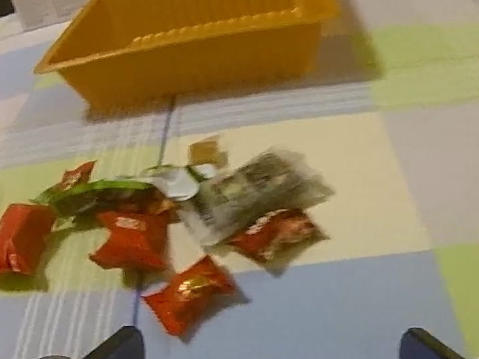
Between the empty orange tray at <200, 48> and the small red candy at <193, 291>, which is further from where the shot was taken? The empty orange tray
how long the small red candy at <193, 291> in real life 4.7 cm
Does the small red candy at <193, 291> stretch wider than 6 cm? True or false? False
